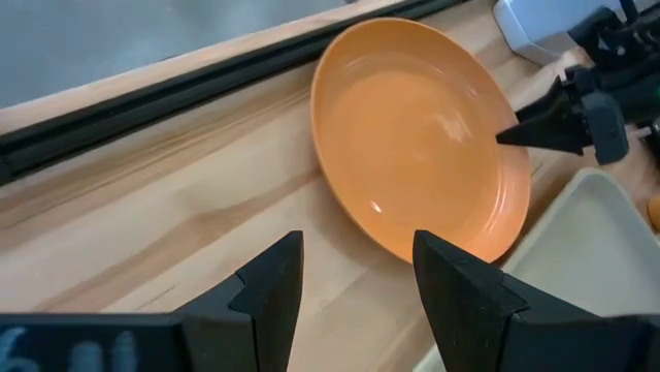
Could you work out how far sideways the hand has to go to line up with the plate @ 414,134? Right 7.3 centimeters.
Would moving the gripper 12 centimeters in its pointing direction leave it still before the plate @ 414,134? Yes.
